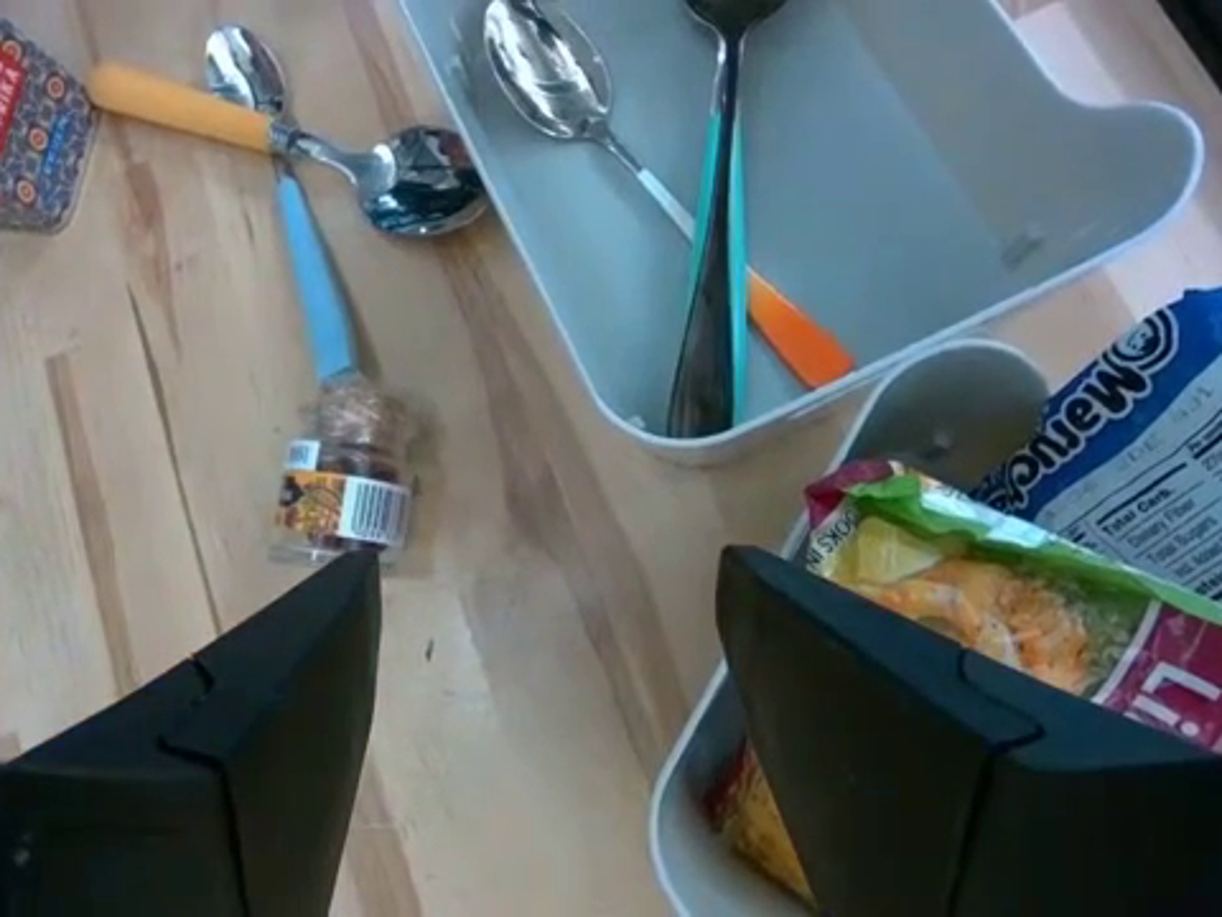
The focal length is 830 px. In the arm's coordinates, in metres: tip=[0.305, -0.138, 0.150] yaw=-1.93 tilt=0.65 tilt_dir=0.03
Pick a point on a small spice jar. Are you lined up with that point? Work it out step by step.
Small spice jar: at (344, 492)
Where the gripper would land if it went straight down: (661, 626)
Error right in the picture ≈ -0.087 m
Error up in the picture ≈ 0.037 m
Picture right, in the arm's axes = (cos(yaw), sin(yaw)) = (cos(-1.93), sin(-1.93)) = (-0.352, -0.936)
Picture up, in the arm's axes = (-sin(yaw), cos(yaw)) = (0.936, -0.352)
Move = error right × picture right + error up × picture up = -0.087 × (-0.352, -0.936) + 0.037 × (0.936, -0.352) = (0.065, 0.068) m
New position = tip + move = (0.305, -0.138) + (0.065, 0.068) = (0.370, -0.070) m
Distance to move = √(0.065² + 0.068²) = 0.094 m
Lined up (within 0.02 m)? 0.094 ≥ 0.02, so no
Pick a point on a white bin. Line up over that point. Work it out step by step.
White bin: at (899, 383)
Where the gripper would land if it went straight down: (661, 626)
Error right in the picture ≈ 0.058 m
Error up in the picture ≈ 0.048 m
Picture right, in the arm's axes = (cos(yaw), sin(yaw)) = (cos(-1.93), sin(-1.93)) = (-0.352, -0.936)
Picture up, in the arm's axes = (-sin(yaw), cos(yaw)) = (0.936, -0.352)
Move = error right × picture right + error up × picture up = 0.058 × (-0.352, -0.936) + 0.048 × (0.936, -0.352) = (0.025, -0.071) m
New position = tip + move = (0.305, -0.138) + (0.025, -0.071) = (0.330, -0.209) m
Distance to move = √(0.025² + (-0.071)²) = 0.075 m
Lined up to begin with (within 0.02 m)? 0.075 ≥ 0.02, so no
